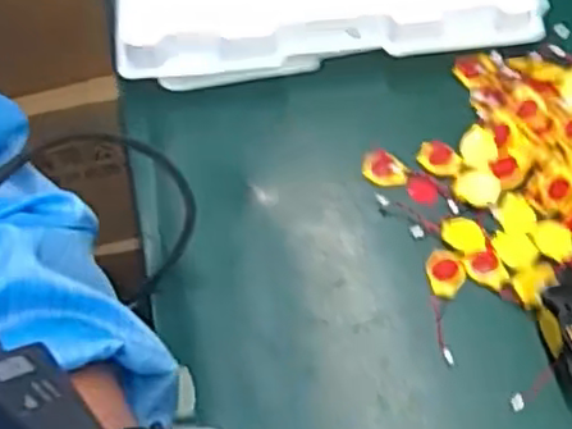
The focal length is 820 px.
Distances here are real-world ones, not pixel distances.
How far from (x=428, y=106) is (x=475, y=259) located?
0.10m

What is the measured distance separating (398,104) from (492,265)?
12.0 cm

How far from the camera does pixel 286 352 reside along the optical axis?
0.43 metres

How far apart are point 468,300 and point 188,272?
15.5cm

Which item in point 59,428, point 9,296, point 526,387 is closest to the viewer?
point 59,428

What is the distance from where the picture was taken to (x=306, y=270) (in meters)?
0.46

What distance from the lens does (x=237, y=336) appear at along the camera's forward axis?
1.451ft

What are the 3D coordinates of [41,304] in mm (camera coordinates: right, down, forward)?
(-96, 35, 344)

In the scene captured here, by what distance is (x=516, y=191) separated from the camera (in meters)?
0.46

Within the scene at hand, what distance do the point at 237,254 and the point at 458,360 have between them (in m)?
0.14

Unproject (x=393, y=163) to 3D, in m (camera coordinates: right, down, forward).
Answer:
(0.062, -0.030, 0.471)

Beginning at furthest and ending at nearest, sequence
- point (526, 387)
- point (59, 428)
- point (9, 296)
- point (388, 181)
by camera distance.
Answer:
1. point (388, 181)
2. point (526, 387)
3. point (9, 296)
4. point (59, 428)

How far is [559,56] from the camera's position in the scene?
0.48 metres

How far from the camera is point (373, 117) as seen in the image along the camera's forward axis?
1.623 ft

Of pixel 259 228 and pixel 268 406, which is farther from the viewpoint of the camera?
pixel 259 228

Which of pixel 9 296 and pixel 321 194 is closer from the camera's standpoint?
pixel 9 296

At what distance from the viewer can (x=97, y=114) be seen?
78.8 cm

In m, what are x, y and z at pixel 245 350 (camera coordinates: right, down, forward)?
(-0.020, 0.070, 0.437)

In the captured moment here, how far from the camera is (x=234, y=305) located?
1.484 feet

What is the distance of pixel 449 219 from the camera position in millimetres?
451

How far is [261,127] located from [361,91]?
66 millimetres

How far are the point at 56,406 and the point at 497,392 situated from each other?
22.7 centimetres
